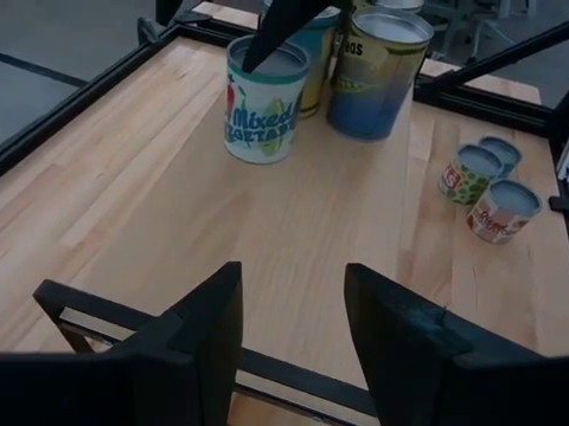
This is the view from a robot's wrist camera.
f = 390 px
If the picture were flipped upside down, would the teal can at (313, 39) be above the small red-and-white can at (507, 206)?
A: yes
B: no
B
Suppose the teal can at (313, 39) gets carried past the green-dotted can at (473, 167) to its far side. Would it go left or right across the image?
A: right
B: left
A
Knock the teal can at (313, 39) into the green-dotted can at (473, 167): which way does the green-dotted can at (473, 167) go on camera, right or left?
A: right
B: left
A
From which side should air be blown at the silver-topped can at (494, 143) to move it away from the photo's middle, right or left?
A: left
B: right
A
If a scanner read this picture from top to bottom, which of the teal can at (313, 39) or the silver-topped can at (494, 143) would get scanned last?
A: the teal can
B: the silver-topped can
B
